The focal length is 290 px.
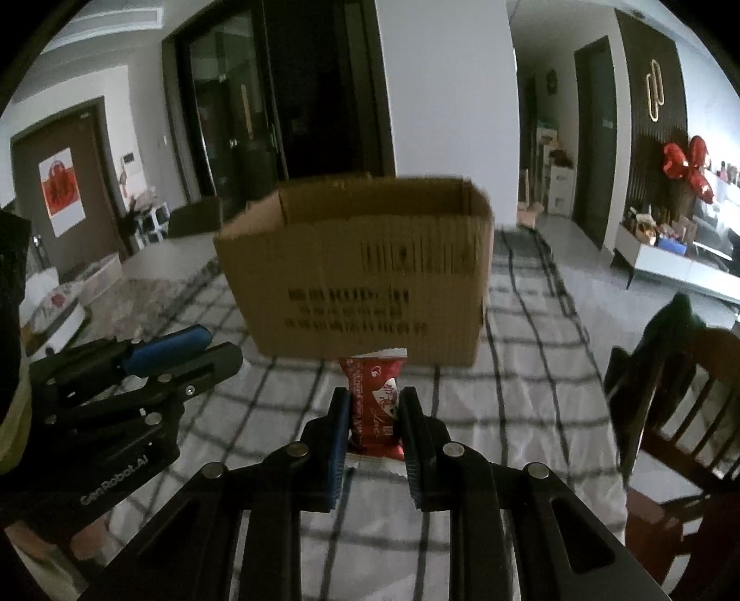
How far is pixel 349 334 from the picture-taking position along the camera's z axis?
25.7 cm

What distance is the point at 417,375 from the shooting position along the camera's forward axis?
0.266m

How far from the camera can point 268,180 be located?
5.148 ft

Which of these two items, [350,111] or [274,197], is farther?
[350,111]

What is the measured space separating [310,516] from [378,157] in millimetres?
1534

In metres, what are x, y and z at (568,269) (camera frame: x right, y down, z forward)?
(1.435, -0.365, 1.745)

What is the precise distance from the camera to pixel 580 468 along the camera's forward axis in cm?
15.8

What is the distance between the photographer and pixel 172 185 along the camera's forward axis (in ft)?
5.207

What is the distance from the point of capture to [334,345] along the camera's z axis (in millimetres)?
272

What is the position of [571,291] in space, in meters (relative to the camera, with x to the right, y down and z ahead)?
(1.274, -0.175, 1.522)

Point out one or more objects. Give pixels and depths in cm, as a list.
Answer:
- red packet (373, 402): 11.9 cm
- open cardboard box (356, 273): 21.3 cm

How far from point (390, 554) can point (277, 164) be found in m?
1.809

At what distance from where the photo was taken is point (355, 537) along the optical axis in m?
0.153

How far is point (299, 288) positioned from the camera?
0.231 meters

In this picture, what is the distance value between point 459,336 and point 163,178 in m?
2.424

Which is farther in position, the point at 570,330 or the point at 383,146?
the point at 383,146

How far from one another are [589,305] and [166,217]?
3081 mm
